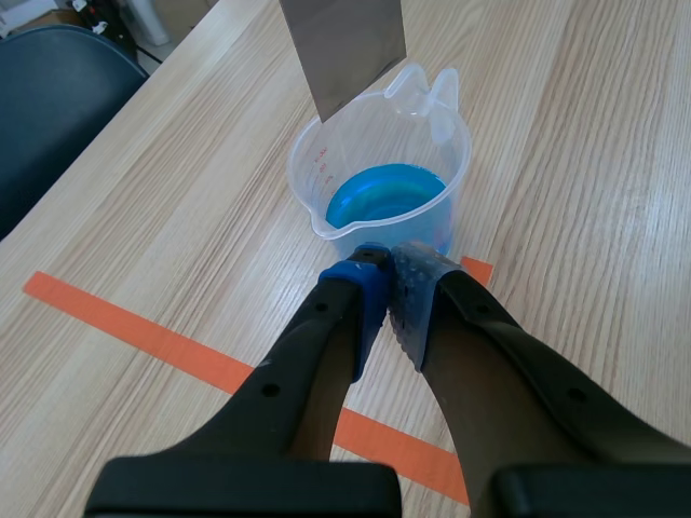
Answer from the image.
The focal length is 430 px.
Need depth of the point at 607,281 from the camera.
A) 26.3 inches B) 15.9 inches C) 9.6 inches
C)
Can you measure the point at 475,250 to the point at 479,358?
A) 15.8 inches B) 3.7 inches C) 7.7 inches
C)
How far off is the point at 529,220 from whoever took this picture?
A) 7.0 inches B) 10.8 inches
B)
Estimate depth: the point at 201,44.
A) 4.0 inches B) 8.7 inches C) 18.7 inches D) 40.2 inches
C)
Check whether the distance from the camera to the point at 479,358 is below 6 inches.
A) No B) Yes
B)
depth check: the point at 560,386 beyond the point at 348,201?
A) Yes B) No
B)
